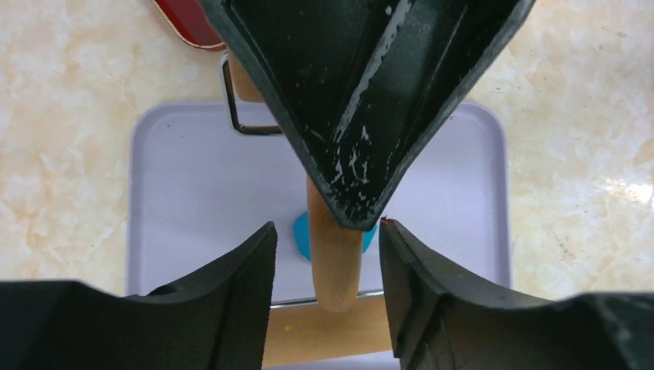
**Question:** I need the actual distance from the point at 346,262 to the point at 58,318, not the on-screen one. I need it in cm. Answer in a sentence.
**Answer:** The point at 346,262 and the point at 58,318 sit about 9.9 cm from each other.

**Question:** I need the actual distance from the point at 376,31 to the point at 528,190, not the on-screen one. I need it in cm. Answer in a sentence.
**Answer:** The point at 376,31 and the point at 528,190 sit about 26.3 cm from each other.

**Question:** I need the actual distance from the point at 563,63 to the point at 563,107, not the on-screen one. I need it in cm. Answer in a sentence.
**Answer:** The point at 563,63 and the point at 563,107 sit about 4.0 cm from each other.

**Question:** Depth to the point at 25,242, please. I need it in cm. Answer in a sentence.
**Answer:** Looking through the camera, the point at 25,242 is about 27.6 cm away.

